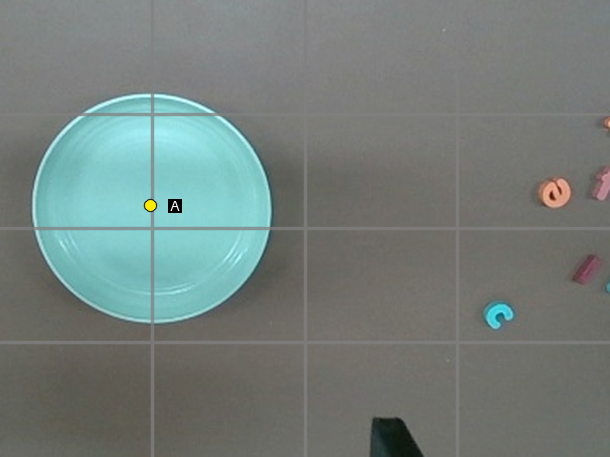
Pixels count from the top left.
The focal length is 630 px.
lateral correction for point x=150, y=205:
left
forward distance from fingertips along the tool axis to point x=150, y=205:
0.382 m
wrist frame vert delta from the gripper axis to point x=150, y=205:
up: 0.019 m
